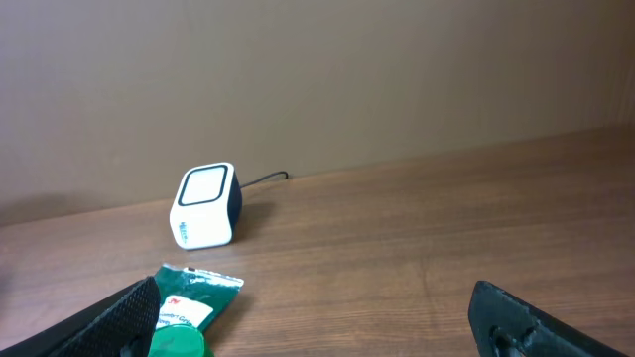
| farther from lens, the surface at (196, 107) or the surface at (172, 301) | The surface at (196, 107) |
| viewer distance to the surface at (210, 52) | 548 millimetres |
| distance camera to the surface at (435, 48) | 532 millimetres |
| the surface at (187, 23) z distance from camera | 527 millimetres |
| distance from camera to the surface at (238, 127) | 609 millimetres |
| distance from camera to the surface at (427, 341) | 279 millimetres |
